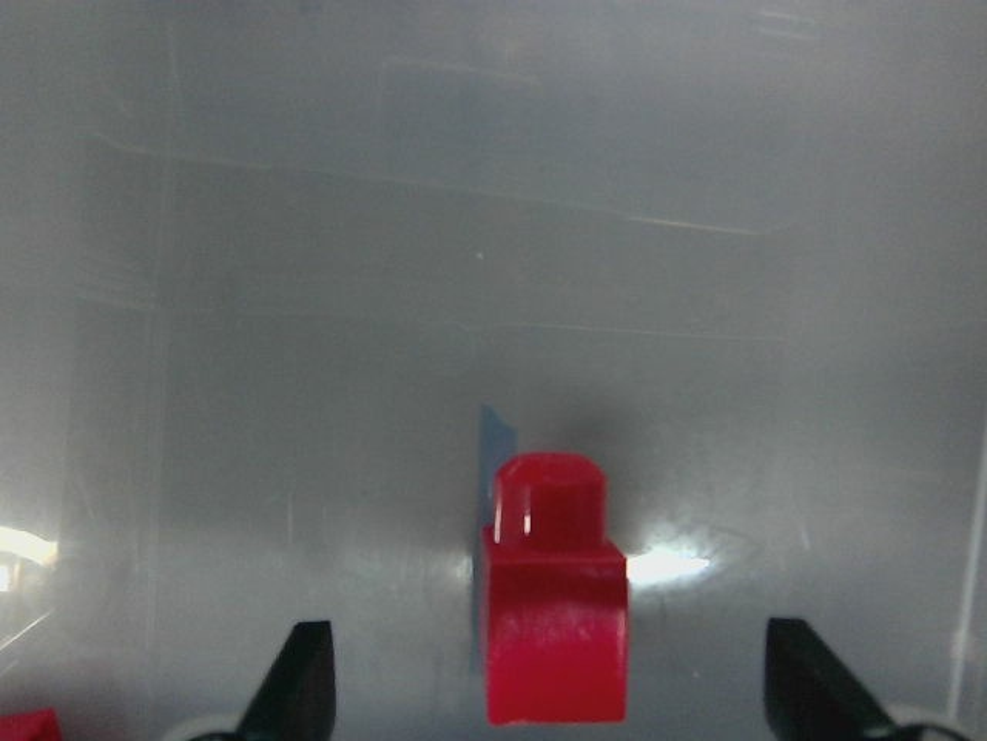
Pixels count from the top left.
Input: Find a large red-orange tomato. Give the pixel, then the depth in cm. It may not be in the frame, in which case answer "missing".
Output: missing
Input: Can the camera see the red block right now? Yes or no?
Output: Yes
